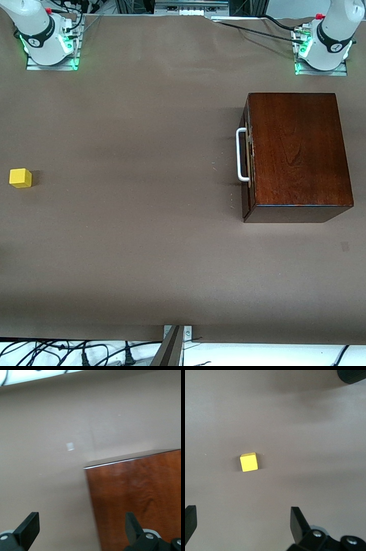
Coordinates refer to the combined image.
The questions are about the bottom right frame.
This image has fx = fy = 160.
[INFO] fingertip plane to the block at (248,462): 347mm
